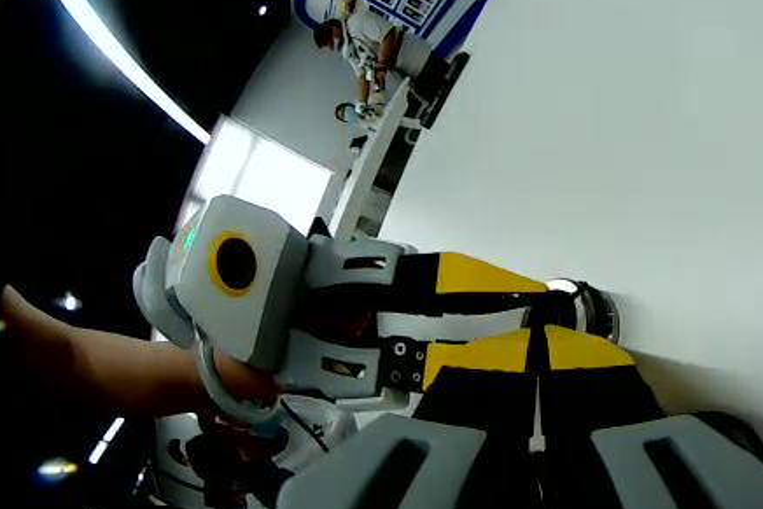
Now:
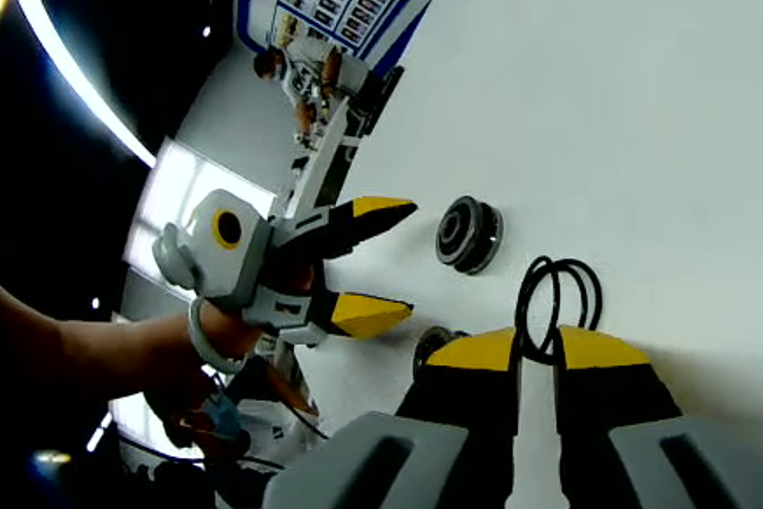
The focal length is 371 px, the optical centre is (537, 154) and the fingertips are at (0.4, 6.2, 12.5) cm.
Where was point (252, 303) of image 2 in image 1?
[285, 361]
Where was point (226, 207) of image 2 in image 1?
[234, 229]
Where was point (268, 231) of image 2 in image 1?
[302, 256]
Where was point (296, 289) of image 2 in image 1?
[349, 337]
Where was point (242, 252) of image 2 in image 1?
[259, 298]
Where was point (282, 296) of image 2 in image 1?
[331, 347]
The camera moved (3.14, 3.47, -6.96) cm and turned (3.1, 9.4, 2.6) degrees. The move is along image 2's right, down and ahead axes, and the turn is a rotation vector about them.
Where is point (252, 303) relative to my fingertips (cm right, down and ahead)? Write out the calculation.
Match in image 1: (285, 361)
Lens distortion: too large to triangulate
Estimated depth ≈ 18.5 cm
Right of the camera ≈ -19.7 cm
Down from the camera ≈ 10.4 cm
From the fingertips = (right, down, depth) − fingertips = (-19.7, 10.4, 18.5) − (0.4, 6.2, 12.5) = (-20.1, 4.2, 6.0) cm
Between the fingers? no
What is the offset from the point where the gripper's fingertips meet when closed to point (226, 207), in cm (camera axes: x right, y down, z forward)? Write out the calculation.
Match in image 1: (234, 229)
Lens distortion: too large to triangulate
Estimated depth ≈ 18.5 cm
Right of the camera ≈ -21.2 cm
Down from the camera ≈ 3.6 cm
From the fingertips = (right, down, depth) − fingertips = (-21.2, 3.6, 18.5) − (0.4, 6.2, 12.5) = (-21.6, -2.6, 6.0) cm
Between the fingers? no
